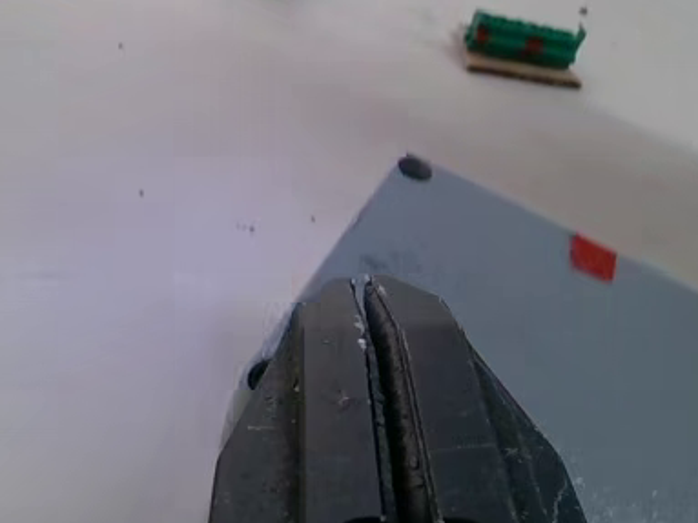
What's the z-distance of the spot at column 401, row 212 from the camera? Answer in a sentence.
Along the camera's viewing axis, the spot at column 401, row 212 is 143 mm out.

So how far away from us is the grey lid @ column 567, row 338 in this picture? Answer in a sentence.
The grey lid @ column 567, row 338 is at a depth of 132 mm.

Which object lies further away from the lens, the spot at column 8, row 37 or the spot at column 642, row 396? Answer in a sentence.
In this photo, of the spot at column 8, row 37 and the spot at column 642, row 396, the more distant one is the spot at column 8, row 37.

